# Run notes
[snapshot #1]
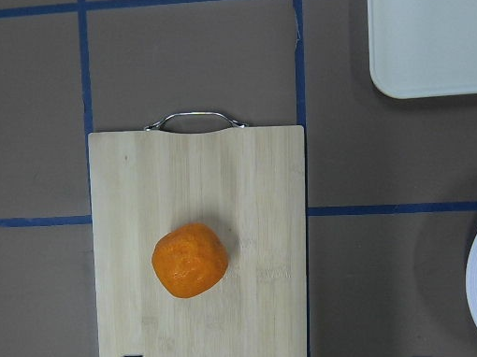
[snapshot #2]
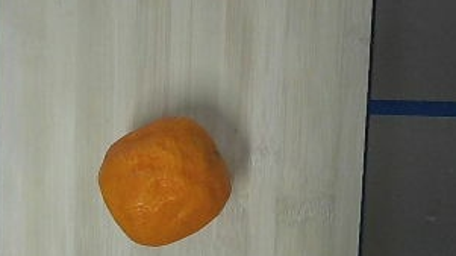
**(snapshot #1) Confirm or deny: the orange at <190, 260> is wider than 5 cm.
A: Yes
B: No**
A

